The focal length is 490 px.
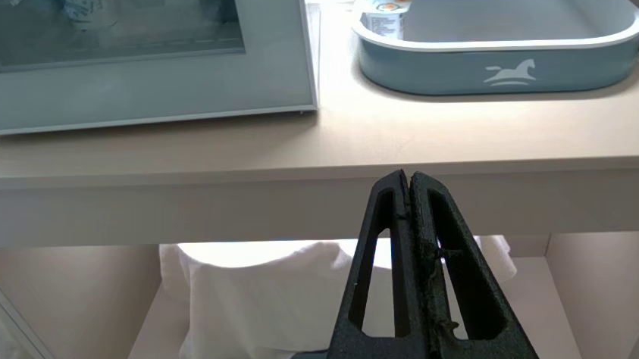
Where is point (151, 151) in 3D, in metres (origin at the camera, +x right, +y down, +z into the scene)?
(-0.168, -0.028, 0.520)

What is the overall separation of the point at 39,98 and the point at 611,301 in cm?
77.0

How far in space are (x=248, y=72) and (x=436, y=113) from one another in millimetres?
199

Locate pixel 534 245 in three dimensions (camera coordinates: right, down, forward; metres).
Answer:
(0.442, 0.134, 0.978)

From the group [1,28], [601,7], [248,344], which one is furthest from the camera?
[248,344]

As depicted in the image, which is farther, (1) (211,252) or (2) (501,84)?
(1) (211,252)

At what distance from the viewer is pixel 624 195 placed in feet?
1.52

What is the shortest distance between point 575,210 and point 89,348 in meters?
0.74

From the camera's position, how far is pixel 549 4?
2.493 feet

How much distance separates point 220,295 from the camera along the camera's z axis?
2.488ft

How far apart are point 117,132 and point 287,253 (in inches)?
11.59

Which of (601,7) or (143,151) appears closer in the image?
(143,151)

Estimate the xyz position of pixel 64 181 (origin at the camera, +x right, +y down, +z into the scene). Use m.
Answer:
(-0.246, 0.003, 0.506)

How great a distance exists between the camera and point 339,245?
72.2cm

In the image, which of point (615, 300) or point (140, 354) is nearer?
point (615, 300)

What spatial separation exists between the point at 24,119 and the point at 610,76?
0.63 meters

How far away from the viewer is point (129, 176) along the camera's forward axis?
49.5 cm

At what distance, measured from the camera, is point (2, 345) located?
827 millimetres

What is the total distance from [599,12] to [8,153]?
2.417ft

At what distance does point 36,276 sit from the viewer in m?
0.70

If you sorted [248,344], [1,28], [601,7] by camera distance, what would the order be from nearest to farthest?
[1,28] < [601,7] < [248,344]

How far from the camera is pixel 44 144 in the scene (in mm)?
551

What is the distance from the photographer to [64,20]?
1.603ft
